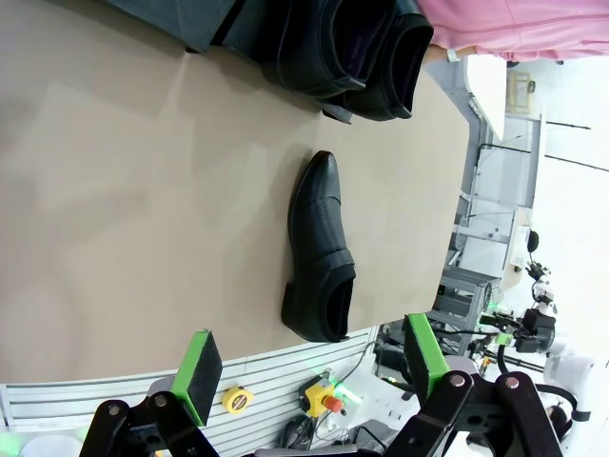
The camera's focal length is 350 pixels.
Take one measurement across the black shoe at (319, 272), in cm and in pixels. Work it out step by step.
Real span: about 26.9 cm
Edge pixels: (315, 341), (328, 152)
Apparent span = sqrt((328 - 315)^2 + (341 - 152)^2) = 189 px
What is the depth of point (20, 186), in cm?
22.9
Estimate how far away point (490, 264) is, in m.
3.54
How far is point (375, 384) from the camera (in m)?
0.92
